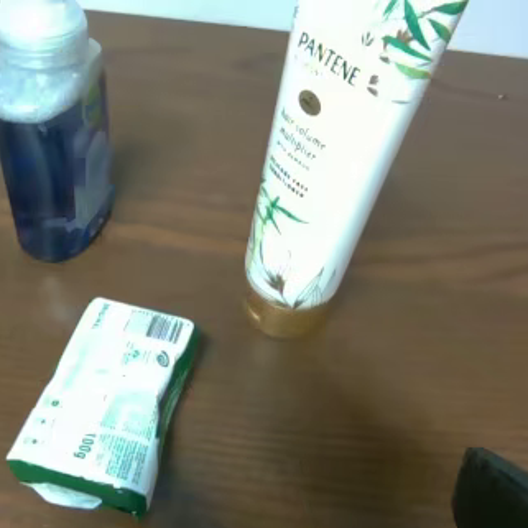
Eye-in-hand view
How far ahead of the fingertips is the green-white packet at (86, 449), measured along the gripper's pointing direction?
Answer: Looks like 8.3 centimeters.
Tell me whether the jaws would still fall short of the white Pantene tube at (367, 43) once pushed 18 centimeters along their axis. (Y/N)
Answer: N
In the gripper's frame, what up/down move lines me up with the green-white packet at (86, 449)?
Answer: Go 6.3 centimeters down.
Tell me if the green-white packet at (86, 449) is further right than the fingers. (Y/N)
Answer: N
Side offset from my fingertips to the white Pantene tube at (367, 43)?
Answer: 5.5 centimeters right or so.
